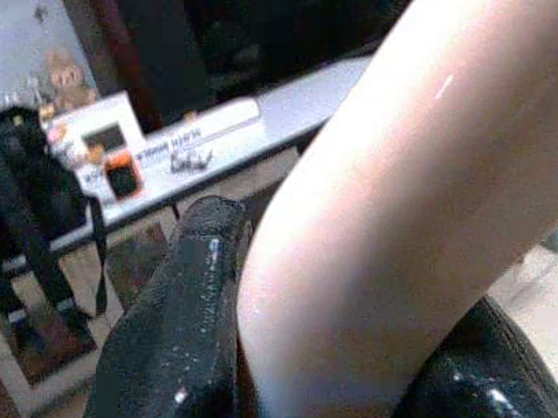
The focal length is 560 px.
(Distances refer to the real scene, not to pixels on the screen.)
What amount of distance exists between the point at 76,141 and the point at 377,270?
1.14 meters

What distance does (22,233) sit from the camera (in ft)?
2.96

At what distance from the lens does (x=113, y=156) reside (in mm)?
1211

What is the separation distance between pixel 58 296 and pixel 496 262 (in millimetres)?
995

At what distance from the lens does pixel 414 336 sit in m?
0.06

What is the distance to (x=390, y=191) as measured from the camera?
5.7 centimetres

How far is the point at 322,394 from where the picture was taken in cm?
6.5

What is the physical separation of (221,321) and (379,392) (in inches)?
0.78

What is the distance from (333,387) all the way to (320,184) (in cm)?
2.3

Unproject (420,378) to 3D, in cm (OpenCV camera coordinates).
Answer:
(1.5, 1.9, 6.3)

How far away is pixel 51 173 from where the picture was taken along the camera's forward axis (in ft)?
3.30

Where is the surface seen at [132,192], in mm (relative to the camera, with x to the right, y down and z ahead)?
(-320, -36, 1190)

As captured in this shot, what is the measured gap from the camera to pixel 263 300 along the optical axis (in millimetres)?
64

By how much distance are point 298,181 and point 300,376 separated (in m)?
0.02

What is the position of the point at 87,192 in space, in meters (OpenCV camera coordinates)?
(-0.398, -0.034, 1.129)

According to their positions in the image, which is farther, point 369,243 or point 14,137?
point 14,137

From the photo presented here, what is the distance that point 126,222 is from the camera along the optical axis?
3.527 feet

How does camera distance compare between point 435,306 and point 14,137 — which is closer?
point 435,306

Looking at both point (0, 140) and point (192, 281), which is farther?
point (0, 140)

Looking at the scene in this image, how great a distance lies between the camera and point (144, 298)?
0.06 metres
